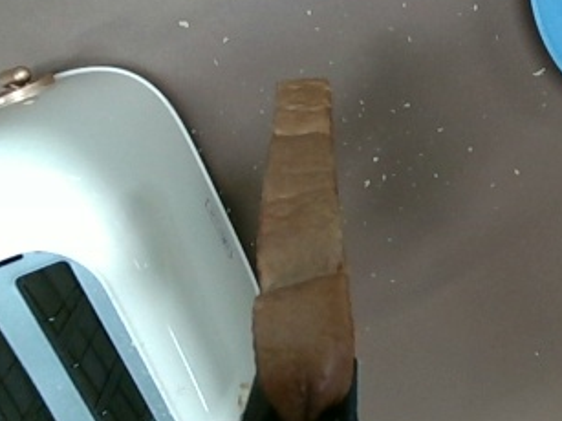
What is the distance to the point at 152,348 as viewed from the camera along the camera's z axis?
0.324 metres

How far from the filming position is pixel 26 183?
30.0cm

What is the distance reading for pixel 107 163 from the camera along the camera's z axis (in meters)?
0.323

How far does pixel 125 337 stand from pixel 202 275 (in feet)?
0.186

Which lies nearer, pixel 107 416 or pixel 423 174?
pixel 107 416

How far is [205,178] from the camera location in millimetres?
446

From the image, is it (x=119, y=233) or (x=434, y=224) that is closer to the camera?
(x=119, y=233)

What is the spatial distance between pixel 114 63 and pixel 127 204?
15.5cm

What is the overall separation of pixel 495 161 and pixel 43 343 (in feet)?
0.959

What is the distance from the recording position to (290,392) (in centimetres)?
13.3

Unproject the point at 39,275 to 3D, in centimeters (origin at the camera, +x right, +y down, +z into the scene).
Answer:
(-10.7, 2.8, 33.4)

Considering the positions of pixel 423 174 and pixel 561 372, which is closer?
pixel 423 174

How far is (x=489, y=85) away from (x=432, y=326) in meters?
0.176

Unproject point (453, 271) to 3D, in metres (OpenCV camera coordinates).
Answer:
(0.120, 0.042, 0.491)

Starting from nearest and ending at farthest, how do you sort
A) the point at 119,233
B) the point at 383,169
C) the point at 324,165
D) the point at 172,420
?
the point at 324,165, the point at 119,233, the point at 172,420, the point at 383,169

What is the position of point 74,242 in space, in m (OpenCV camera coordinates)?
(-0.085, 0.012, 0.307)

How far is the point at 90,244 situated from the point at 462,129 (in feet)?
0.833

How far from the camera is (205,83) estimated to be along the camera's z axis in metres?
0.445

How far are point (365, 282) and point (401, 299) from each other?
29mm

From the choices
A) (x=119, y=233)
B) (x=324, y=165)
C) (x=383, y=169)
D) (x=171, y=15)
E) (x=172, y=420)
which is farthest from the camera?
(x=383, y=169)

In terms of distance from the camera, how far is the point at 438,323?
19.89 inches

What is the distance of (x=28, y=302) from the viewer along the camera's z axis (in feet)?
1.069

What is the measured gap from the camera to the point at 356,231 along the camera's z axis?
18.92 inches
